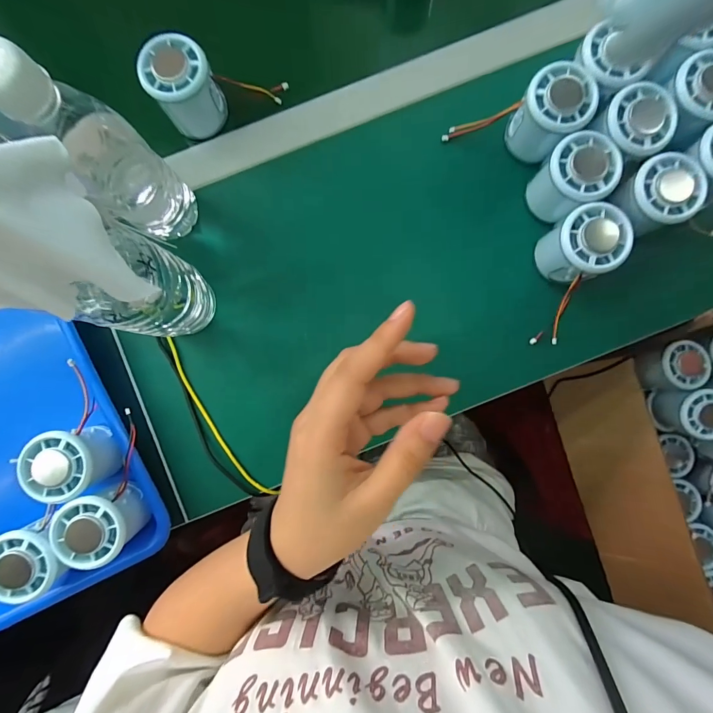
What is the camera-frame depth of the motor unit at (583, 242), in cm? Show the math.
Edges: (536, 242), (633, 242)
Physical size across the line of sight ≈ 8.5 cm
Size in pixels = 633 - 536 = 97 px
Focal length ≈ 370 px
Depth = focal length · physical size / size in pixels = 370 · 8.5 / 97 = 32.4 cm
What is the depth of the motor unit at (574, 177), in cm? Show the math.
Edges: (525, 199), (620, 152)
Physical size across the line of sight ≈ 9.5 cm
Size in pixels = √((620 - 525)² + (199 - 152)²) = 106 px
Depth = focal length · physical size / size in pixels = 370 · 9.5 / 106 = 33.2 cm
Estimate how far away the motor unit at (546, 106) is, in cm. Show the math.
Edges: (588, 73), (509, 153)
Physical size across the line of sight ≈ 10.0 cm
Size in pixels = √((588 - 509)² + (153 - 73)²) = 112 px
Depth = focal length · physical size / size in pixels = 370 · 10.0 / 112 = 33.0 cm
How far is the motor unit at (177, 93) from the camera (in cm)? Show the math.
Edges: (147, 41), (222, 129)
Physical size across the line of sight ≈ 10.7 cm
Size in pixels = √((222 - 147)² + (129 - 41)²) = 116 px
Depth = focal length · physical size / size in pixels = 370 · 10.7 / 116 = 34.1 cm
